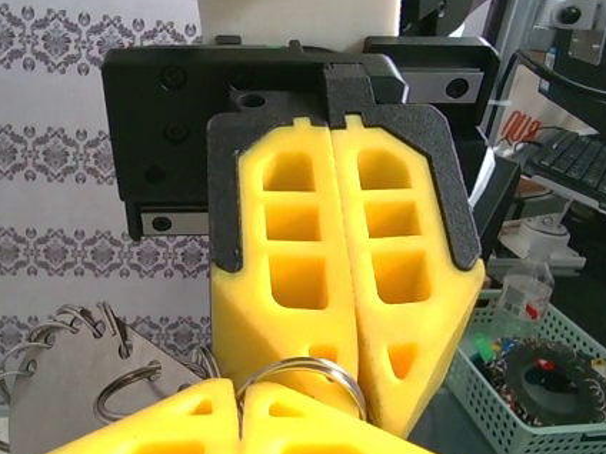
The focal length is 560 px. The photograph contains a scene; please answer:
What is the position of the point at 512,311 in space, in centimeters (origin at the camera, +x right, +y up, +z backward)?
(33.4, -13.6, -95.4)

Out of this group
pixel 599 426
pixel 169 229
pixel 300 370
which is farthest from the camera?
pixel 599 426

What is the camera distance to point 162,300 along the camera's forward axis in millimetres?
778

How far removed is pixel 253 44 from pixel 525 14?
67.8 cm

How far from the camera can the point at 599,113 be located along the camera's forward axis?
2.318ft

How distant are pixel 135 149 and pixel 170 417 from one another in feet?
0.280

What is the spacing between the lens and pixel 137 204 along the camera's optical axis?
6.40 inches

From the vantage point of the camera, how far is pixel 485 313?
1.077 meters

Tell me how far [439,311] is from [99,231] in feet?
2.189

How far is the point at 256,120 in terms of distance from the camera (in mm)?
120

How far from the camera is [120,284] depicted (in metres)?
0.748

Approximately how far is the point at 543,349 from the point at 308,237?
0.907m

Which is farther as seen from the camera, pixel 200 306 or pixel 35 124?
pixel 200 306

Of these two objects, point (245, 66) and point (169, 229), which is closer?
point (245, 66)

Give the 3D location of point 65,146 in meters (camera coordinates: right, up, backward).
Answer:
(-0.286, 0.097, -0.645)

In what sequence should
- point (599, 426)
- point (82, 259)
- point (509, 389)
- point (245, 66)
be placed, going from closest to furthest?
point (245, 66) → point (82, 259) → point (599, 426) → point (509, 389)

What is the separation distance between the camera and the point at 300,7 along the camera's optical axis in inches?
5.39

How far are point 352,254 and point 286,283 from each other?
0.044 feet

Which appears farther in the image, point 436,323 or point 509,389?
point 509,389

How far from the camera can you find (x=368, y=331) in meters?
0.100

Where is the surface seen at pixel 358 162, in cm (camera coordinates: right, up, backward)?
(1.1, 1.4, -12.0)

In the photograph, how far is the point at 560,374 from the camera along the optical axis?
35.57 inches

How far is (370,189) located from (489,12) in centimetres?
70.3
